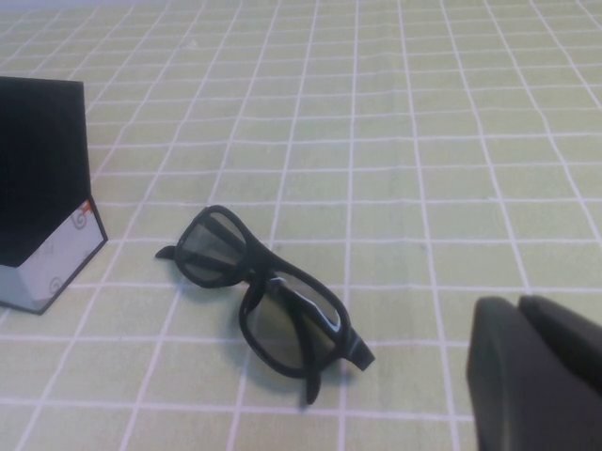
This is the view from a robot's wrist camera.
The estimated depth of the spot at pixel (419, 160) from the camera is 43 cm.
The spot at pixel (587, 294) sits 31 cm from the camera.
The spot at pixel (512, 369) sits 8 cm from the camera.
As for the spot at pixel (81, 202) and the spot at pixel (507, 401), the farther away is the spot at pixel (81, 202).
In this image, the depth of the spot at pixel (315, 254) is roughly 36 cm.
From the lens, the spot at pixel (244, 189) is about 42 cm away.
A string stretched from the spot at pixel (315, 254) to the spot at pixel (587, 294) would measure 15 cm.
